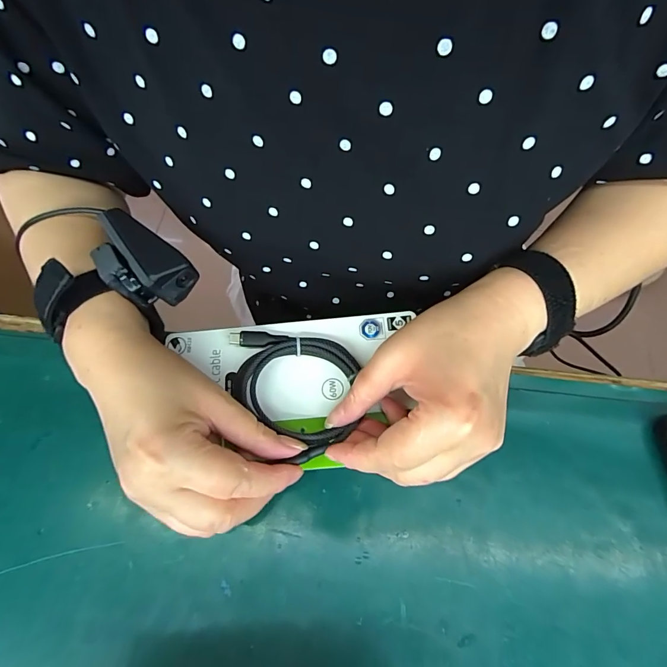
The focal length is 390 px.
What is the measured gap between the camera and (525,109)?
0.171m

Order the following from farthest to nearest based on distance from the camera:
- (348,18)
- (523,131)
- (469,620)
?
(469,620) → (523,131) → (348,18)

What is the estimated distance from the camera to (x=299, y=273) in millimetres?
283

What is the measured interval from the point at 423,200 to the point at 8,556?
1.047 ft

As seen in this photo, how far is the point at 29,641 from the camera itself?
0.706 ft

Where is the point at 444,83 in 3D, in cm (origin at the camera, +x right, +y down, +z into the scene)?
(4.7, -10.5, 16.4)

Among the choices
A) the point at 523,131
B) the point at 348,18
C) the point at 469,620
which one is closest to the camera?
the point at 348,18

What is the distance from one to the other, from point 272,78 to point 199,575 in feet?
0.871

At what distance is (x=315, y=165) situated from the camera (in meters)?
0.201

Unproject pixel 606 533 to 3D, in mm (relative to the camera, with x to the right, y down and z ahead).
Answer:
(156, 115, 223)

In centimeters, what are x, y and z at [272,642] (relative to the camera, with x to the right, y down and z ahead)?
(-3.3, 16.8, 21.2)

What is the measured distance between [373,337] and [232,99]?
0.533 ft

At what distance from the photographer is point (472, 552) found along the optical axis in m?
0.223

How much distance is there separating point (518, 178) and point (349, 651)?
0.261m

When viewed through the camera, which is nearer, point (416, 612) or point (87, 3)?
point (87, 3)

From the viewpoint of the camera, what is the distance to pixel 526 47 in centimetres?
15.7

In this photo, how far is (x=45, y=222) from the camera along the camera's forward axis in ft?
0.863

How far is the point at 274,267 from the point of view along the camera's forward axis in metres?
0.279

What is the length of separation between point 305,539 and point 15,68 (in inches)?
12.43

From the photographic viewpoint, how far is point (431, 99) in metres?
0.167

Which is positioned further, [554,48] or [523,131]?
[523,131]

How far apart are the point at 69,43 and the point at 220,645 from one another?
0.325 metres

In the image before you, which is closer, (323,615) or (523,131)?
(523,131)
